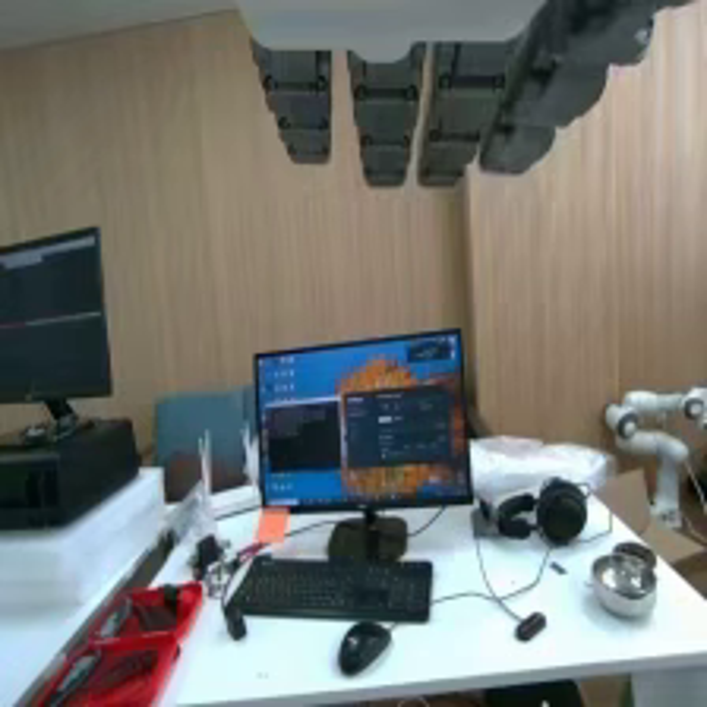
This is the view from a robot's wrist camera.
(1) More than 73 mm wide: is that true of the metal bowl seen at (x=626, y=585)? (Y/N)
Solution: Y
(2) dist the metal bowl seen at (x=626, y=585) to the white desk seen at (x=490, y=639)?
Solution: 267 mm
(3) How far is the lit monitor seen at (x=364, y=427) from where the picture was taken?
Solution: 1105 mm
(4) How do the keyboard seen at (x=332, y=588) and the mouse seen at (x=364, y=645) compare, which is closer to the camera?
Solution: the mouse
